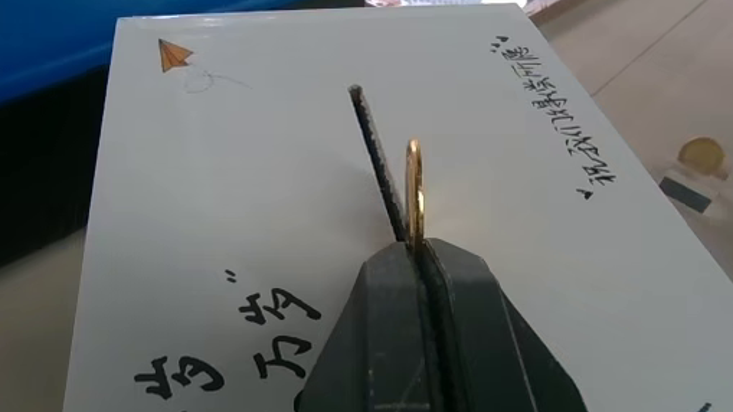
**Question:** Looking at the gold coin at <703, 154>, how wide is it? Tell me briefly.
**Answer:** I'd estimate 0.025 m.

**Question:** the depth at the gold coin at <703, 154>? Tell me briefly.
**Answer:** I'd say 0.331 m.

